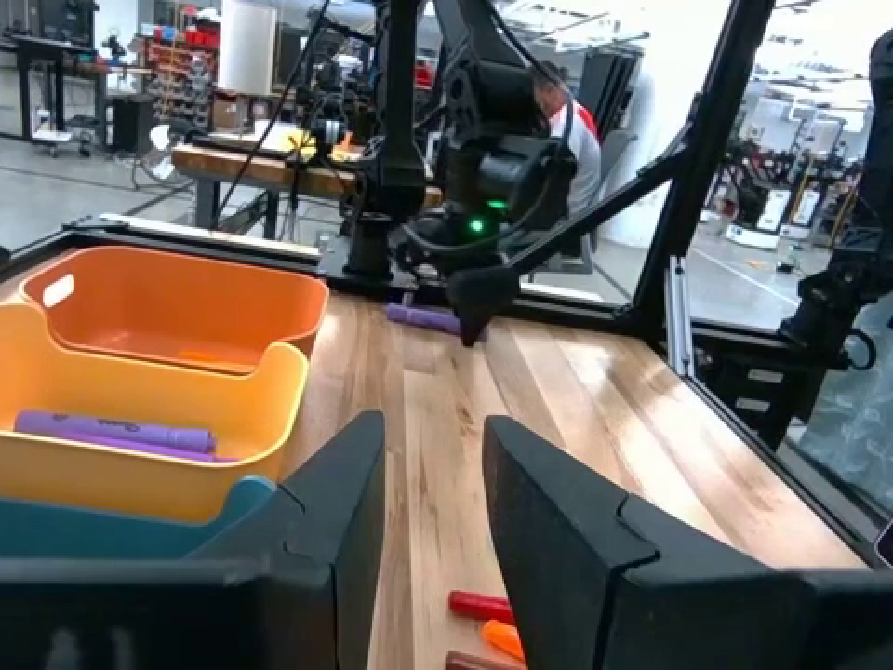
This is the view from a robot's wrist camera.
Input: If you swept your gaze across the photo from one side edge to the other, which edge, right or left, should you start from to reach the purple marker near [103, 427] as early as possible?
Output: Left.
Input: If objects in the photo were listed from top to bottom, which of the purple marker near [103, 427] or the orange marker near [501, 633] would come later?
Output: The orange marker.
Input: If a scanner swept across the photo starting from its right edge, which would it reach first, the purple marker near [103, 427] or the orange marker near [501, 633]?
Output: The orange marker.
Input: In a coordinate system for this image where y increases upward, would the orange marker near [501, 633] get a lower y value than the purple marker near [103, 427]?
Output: Yes.
